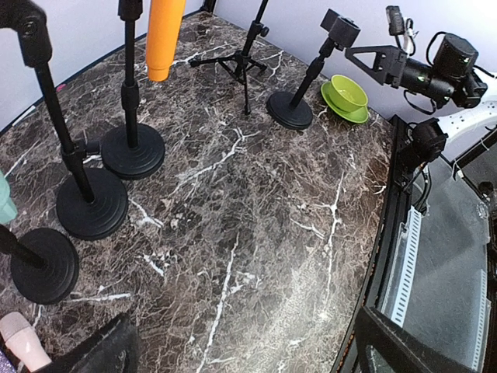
> On which side of the gripper's jaws does the pale microphone near column 36, row 355 appear in the photo, left or right?
Left.
> The orange microphone near column 166, row 12 is the target. Does the short stand near column 133, row 151 need to go farther from the camera or closer to it to reach it? Answer with one word.
Closer.
> The short stand near column 133, row 151 is fixed. To meet it, should the pale microphone near column 36, row 355 go farther from the camera or closer to the camera? Reply with one of those two words.
Farther.
> left or right: which way does the orange microphone near column 166, row 12 go to reach the pale microphone near column 36, row 355?
Left.
